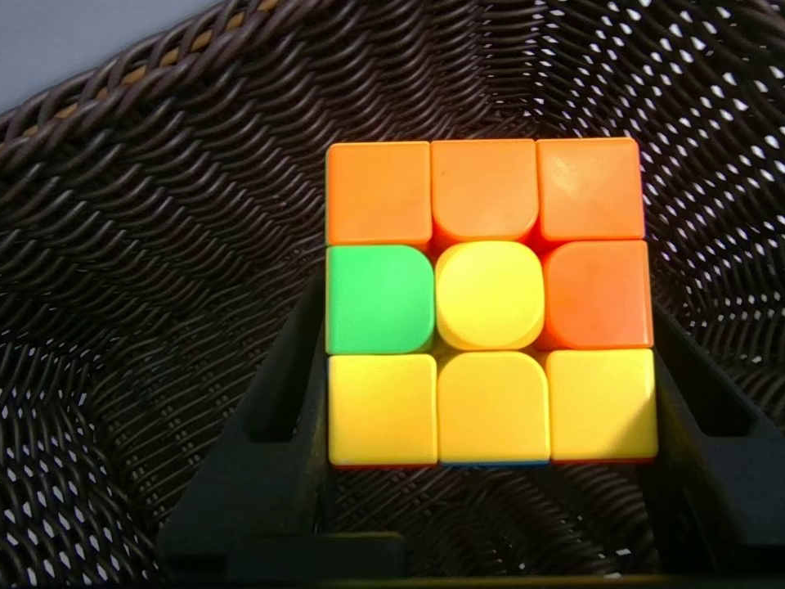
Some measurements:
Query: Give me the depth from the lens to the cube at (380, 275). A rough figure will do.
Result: The cube at (380, 275) sits about 10 centimetres away.
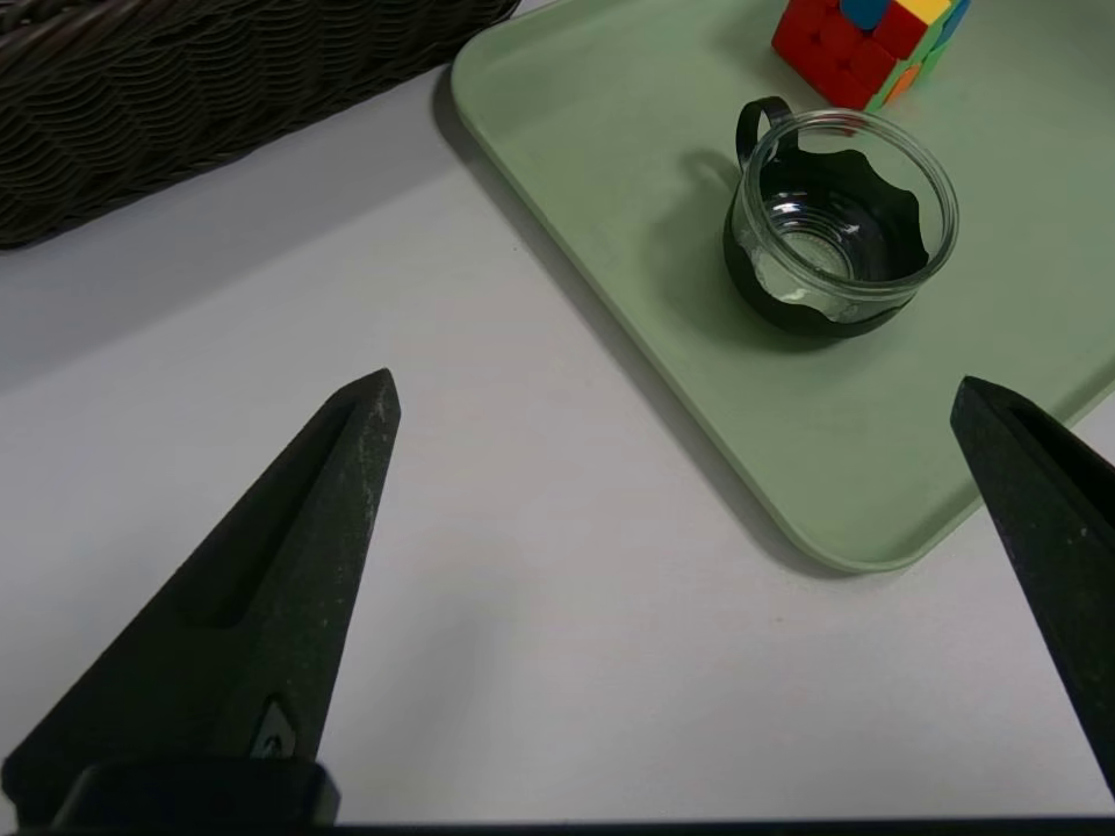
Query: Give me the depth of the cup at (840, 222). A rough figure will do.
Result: The cup at (840, 222) sits about 29 centimetres away.
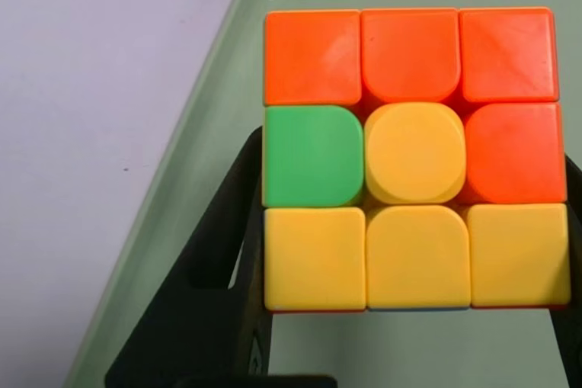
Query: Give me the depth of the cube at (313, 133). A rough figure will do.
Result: The cube at (313, 133) sits about 10 centimetres away.
